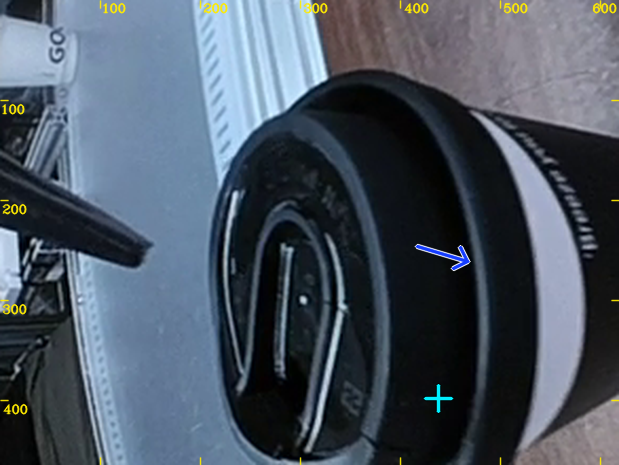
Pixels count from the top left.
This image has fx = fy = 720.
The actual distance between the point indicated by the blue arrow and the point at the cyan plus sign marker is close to 21 millimetres.
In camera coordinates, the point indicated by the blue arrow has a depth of 106 millimetres.
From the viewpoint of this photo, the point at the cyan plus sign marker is 106 millimetres away.
